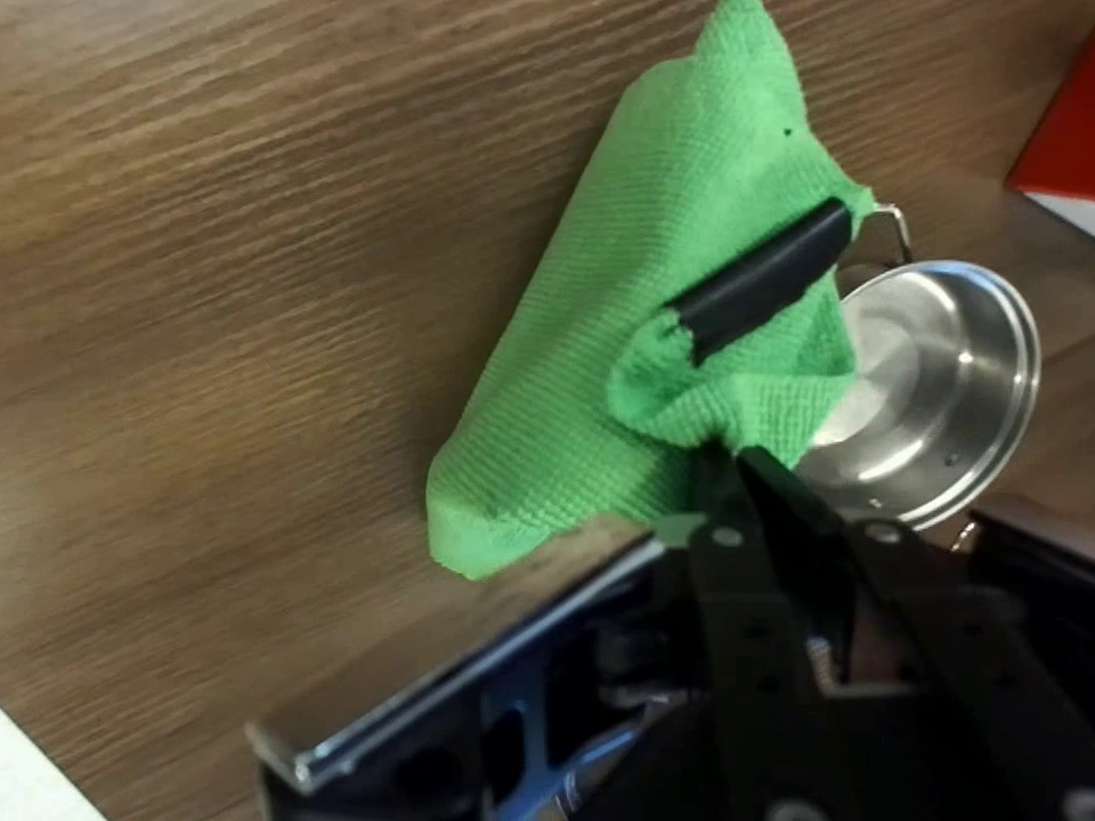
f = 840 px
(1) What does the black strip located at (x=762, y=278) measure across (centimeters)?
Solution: 1.4 cm
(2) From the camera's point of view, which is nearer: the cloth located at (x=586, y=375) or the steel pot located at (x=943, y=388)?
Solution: the cloth
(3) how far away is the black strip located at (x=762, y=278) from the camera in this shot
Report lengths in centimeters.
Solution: 16.7 cm
